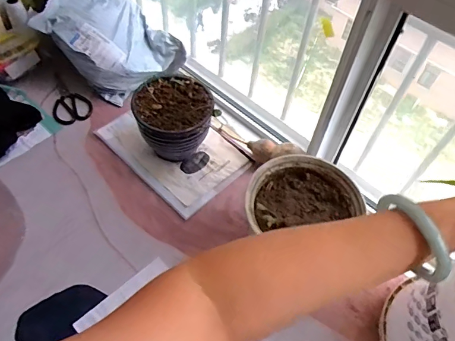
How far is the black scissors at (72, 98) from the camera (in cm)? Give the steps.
Edges: (59, 73), (59, 123)
Actual size across the line of sight ≈ 13.7 cm
Apparent size = 123 − 73 = 50 px
Focal length ≈ 390 px
Distance = focal length × actual size ÷ apparent size = 390 × 13.7 ÷ 50 = 106.9 cm
